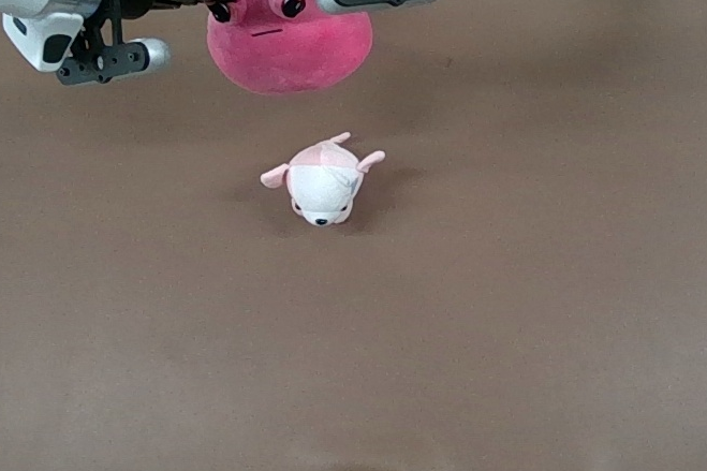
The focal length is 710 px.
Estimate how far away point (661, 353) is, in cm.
101.8
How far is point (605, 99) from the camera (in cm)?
116.7
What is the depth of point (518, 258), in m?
1.073
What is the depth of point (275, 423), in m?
1.002
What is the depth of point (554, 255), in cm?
107.5
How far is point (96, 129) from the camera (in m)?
1.169
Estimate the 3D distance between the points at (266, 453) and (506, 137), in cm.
59.9
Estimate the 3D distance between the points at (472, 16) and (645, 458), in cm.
73.4
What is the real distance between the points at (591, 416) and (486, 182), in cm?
36.9
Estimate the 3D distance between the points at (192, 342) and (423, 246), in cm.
37.2
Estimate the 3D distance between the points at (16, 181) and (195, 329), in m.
0.389
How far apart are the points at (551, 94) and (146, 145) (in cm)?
67.1
